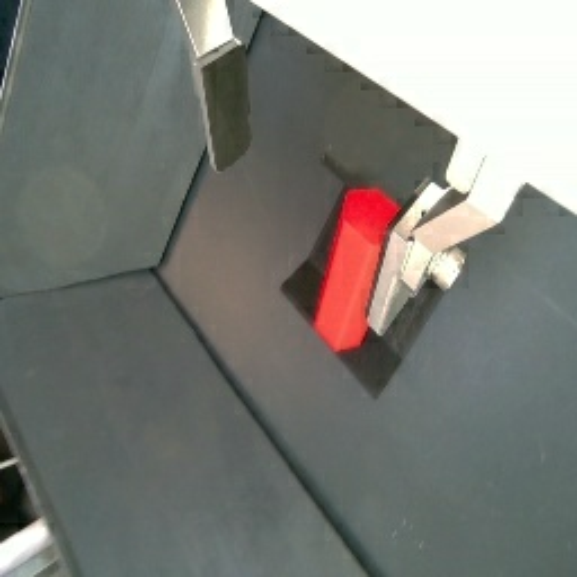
The spot at pixel (172,217) vs the spot at pixel (294,296): is the first one farther from the camera? (Y/N)
=> Y
From this vantage point, how far off is the spot at pixel (548,499)? A rough figure will do. Answer in a sentence.
=> The spot at pixel (548,499) sits about 28cm away.
Could you estimate how far the spot at pixel (343,519) is from the camera? A rough figure will do. Tell me briefly.
=> 36cm, roughly.
Next, the distance between the spot at pixel (282,364) and the spot at pixel (548,499). A rough figure will do. Tell me briefly.
=> About 25cm, straight-line.
What's the range from the camera to the spot at pixel (183,89)? A rough figure will do. Answer in a sentence.
=> The spot at pixel (183,89) sits about 40cm away.
